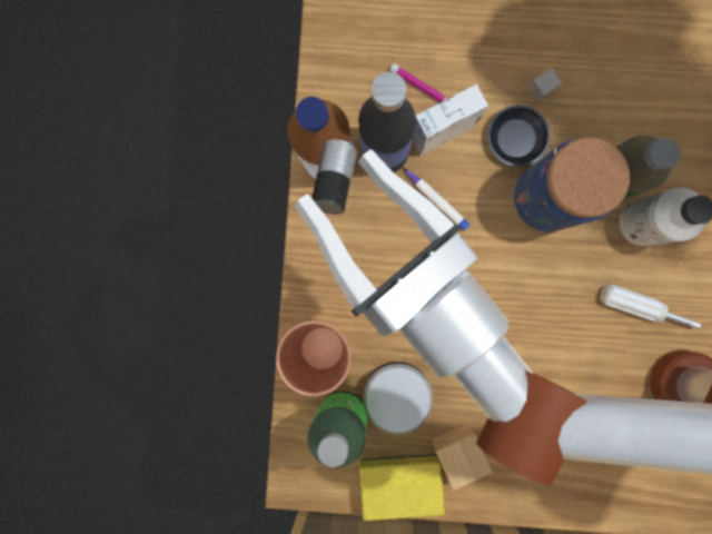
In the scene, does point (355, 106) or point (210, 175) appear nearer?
point (355, 106)

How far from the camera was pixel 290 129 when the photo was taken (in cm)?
57.1

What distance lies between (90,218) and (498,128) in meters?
1.389

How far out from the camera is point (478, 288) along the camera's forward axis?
403mm

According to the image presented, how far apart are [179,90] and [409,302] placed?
4.998ft

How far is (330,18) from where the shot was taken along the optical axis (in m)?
0.725

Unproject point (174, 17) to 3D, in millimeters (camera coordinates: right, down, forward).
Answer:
(-548, -753, 1704)

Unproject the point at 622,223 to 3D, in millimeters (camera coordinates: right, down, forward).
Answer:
(336, -55, 694)

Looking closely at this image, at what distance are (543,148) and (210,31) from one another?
1.331 m

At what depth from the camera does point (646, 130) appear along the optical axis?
705 millimetres

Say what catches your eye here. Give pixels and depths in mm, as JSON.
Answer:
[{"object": "sponge", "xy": [402, 487], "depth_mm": 670}, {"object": "battery", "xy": [334, 176], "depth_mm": 408}, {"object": "bottle", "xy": [666, 217], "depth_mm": 601}, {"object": "screwdriver", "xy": [641, 305], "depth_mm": 674}]

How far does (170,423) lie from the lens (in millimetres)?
1669

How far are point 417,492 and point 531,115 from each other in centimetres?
48.7

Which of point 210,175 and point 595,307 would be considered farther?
point 210,175

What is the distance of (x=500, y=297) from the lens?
706 millimetres

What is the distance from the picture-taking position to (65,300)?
1692 millimetres

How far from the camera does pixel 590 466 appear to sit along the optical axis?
69.5 cm
